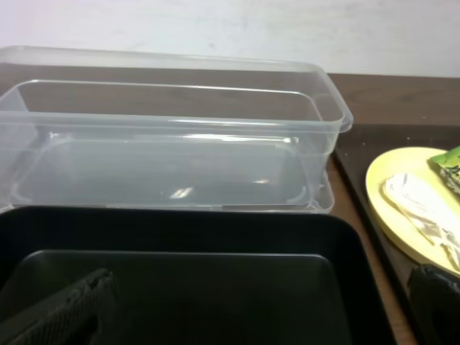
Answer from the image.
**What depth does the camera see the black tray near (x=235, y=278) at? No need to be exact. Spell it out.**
twenty-four centimetres

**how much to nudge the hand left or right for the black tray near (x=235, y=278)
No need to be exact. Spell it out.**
left by two centimetres

